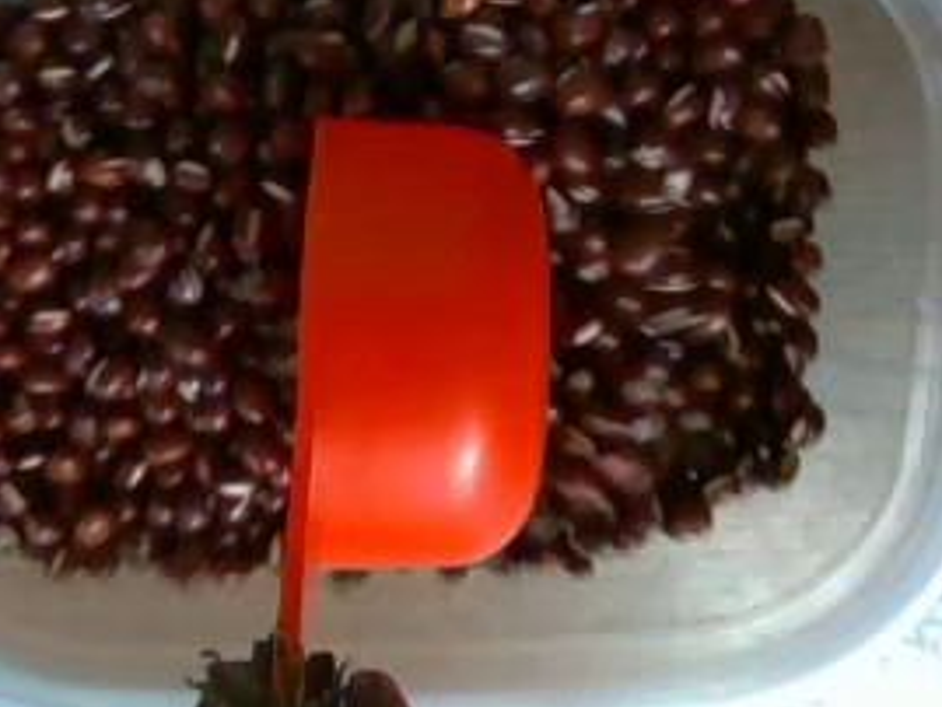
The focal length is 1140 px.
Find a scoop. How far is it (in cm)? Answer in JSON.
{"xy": [421, 400], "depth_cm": 12.0}
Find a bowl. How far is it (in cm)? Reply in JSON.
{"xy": [649, 649], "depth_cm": 16.0}
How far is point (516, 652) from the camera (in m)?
0.164
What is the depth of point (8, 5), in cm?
15.5
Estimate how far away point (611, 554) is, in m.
0.175
